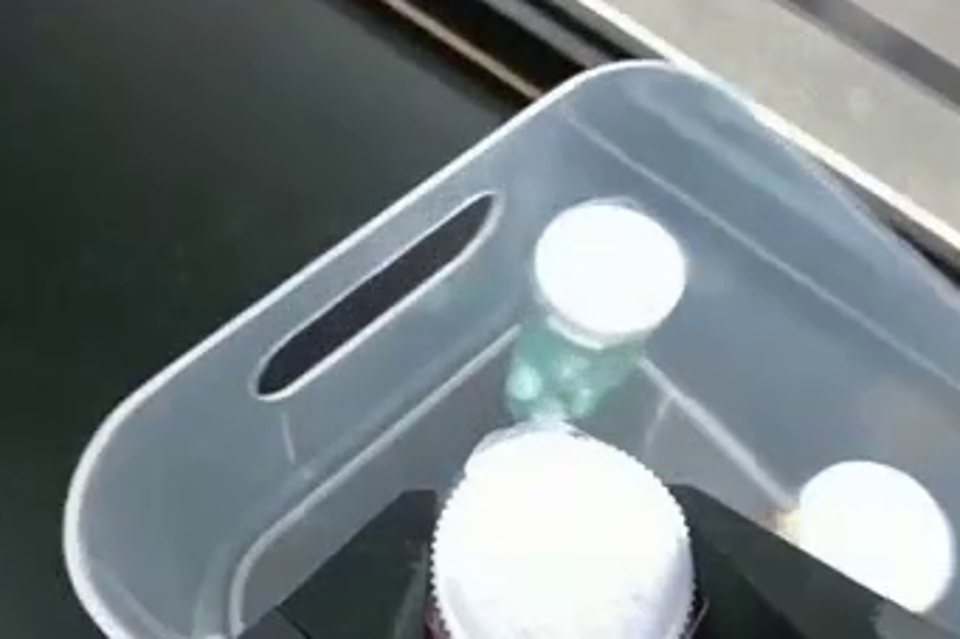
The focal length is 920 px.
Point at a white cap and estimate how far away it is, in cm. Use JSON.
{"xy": [561, 541], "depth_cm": 8.5}
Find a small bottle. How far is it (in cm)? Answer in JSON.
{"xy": [606, 249], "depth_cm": 16.8}
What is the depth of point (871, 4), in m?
1.23
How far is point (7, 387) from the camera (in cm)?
21.1
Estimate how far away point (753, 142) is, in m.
0.18
